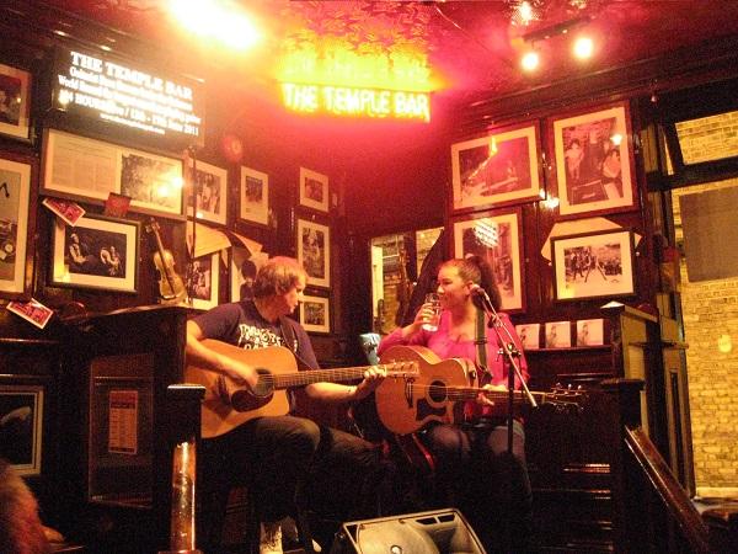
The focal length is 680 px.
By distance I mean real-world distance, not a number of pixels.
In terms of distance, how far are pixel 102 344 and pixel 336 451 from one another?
147cm

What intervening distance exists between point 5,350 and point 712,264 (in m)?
5.16

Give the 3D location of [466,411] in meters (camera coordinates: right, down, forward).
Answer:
(0.58, 0.80, 4.05)

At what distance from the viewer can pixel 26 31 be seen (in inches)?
166

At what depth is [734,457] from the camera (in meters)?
8.16

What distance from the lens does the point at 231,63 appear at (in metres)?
5.33

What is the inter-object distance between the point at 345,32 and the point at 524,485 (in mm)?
3332

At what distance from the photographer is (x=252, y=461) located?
12.1 feet

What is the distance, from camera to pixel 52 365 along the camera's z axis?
4133 mm

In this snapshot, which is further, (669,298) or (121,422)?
(669,298)

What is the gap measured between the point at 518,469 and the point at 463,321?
1102 mm

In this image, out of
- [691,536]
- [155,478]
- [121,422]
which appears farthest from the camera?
[121,422]

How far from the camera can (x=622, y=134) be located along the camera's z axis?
548 centimetres

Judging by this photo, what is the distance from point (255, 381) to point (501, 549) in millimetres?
1664

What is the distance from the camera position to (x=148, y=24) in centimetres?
463

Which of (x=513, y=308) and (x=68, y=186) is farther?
(x=513, y=308)

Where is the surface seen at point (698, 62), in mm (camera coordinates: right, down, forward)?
(2505, -1634, 5199)

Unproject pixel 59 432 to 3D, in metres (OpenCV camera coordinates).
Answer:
(-1.85, 0.93, 4.08)

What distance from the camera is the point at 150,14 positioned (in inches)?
177

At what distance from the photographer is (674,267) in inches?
220

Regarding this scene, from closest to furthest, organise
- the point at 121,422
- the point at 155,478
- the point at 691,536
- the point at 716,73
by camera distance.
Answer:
1. the point at 691,536
2. the point at 155,478
3. the point at 121,422
4. the point at 716,73

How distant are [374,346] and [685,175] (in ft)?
9.56

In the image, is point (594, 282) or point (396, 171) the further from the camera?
point (396, 171)
